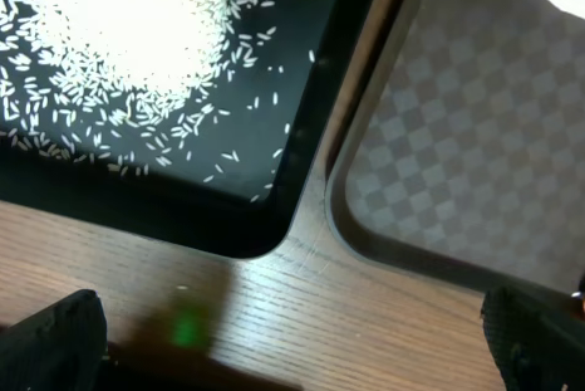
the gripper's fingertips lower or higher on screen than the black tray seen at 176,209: Lower
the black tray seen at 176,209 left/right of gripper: Left
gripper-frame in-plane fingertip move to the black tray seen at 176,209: 2.6 inches left and 2.1 inches down
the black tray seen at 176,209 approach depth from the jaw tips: 5.0 inches
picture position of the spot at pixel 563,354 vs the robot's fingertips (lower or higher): Lower
